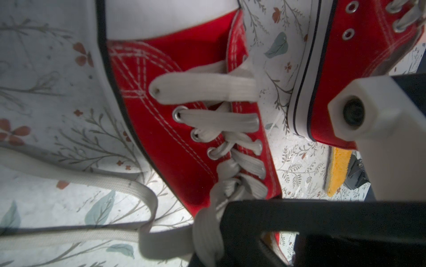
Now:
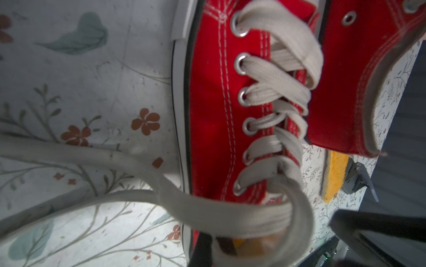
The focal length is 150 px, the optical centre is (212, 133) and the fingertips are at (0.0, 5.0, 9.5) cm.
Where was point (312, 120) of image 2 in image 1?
[314, 121]
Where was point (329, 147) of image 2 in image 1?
[329, 142]
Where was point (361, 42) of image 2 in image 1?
[359, 55]
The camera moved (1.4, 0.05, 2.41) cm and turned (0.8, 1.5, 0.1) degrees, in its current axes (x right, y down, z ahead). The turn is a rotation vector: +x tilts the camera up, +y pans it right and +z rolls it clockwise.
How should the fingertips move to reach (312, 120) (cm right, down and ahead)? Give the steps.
Match in image 1: (314, 121)
Lens distortion: small
With the camera's turn undone = (314, 121) rotated by (-0.8, -1.5, -0.1) degrees = (308, 123)
Shift in x = 308 - 312 = -4 px, too small to triangulate
Estimated depth ≈ 13.6 cm
Right of the camera = (x - centre x) * depth / focal length = (312 - 212) * 13.6 / 150 = 9.1 cm
Down from the camera = (y - centre y) * depth / focal length = (120 - 133) * 13.6 / 150 = -1.2 cm
Offset = (right, down, depth) - fingertips = (9.1, -1.2, 13.6) - (0.0, 5.0, 9.5) = (9.1, -6.2, 4.1) cm
Would the fingertips close on that exact spot? no
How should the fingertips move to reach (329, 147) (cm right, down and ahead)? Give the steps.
Match in image 1: (329, 142)
Lens distortion: small
With the camera's turn undone = (329, 142) rotated by (-0.8, -1.5, -0.1) degrees = (323, 144)
Shift in x = 323 - 329 = -6 px, too small to triangulate
Estimated depth ≈ 13.7 cm
Right of the camera = (x - centre x) * depth / focal length = (329 - 212) * 13.7 / 150 = 10.7 cm
Down from the camera = (y - centre y) * depth / focal length = (147 - 133) * 13.7 / 150 = 1.3 cm
Offset = (right, down, depth) - fingertips = (10.7, 1.3, 13.7) - (0.0, 5.0, 9.5) = (10.7, -3.7, 4.2) cm
Would the fingertips close on that exact spot? no
